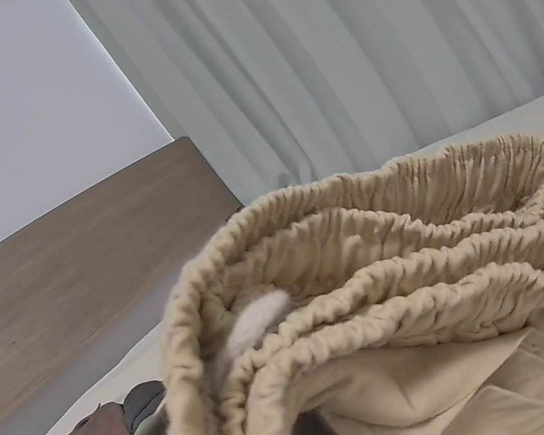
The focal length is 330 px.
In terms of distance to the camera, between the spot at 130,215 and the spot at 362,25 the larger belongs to the spot at 130,215.
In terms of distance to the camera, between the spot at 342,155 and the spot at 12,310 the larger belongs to the spot at 342,155.
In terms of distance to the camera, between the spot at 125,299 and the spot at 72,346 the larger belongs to the spot at 125,299.
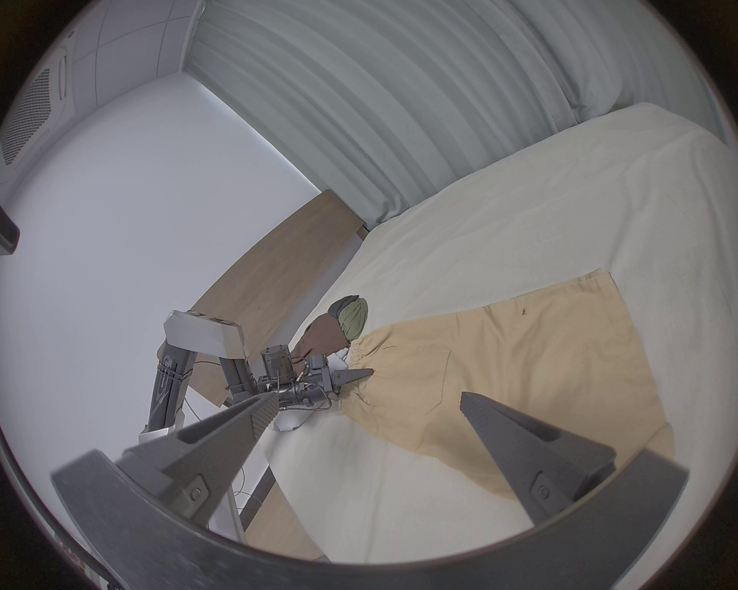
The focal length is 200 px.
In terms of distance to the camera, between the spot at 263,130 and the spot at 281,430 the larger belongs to the spot at 263,130.
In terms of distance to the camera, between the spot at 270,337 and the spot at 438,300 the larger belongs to the spot at 270,337.
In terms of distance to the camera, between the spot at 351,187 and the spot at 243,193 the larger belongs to the spot at 351,187.
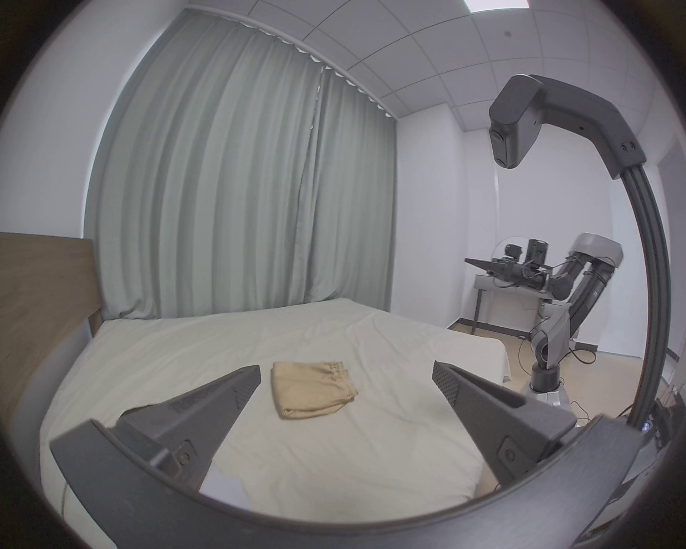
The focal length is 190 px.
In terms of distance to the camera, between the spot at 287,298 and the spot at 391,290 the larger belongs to the spot at 391,290.
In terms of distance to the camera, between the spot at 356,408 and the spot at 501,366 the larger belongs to the spot at 501,366.
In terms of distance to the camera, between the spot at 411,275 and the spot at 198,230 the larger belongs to the spot at 411,275.
